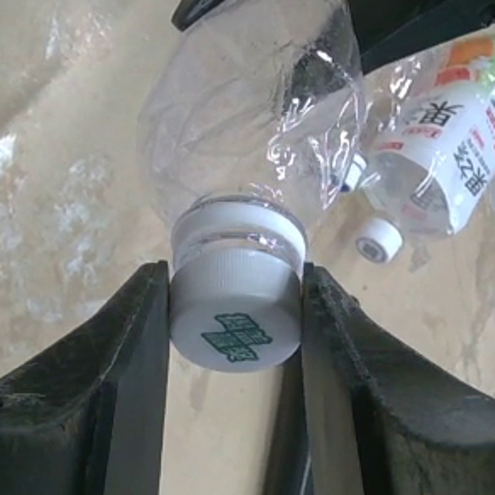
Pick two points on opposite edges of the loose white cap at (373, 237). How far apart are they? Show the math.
True span: about 2.8 cm
Endpoints: (362, 229), (394, 253)
Span in the image = sqrt((394 - 362)^2 + (253 - 229)^2) = 40 px
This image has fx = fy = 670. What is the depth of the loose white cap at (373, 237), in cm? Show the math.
Distance = focal length * true span / span in the image = 670 * 2.8 / 40 = 46.9 cm
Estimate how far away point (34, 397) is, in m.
0.080
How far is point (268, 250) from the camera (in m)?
0.145
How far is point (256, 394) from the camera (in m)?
0.447
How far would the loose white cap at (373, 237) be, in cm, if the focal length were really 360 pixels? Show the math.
Distance = focal length * true span / span in the image = 360 * 2.8 / 40 = 25.2 cm
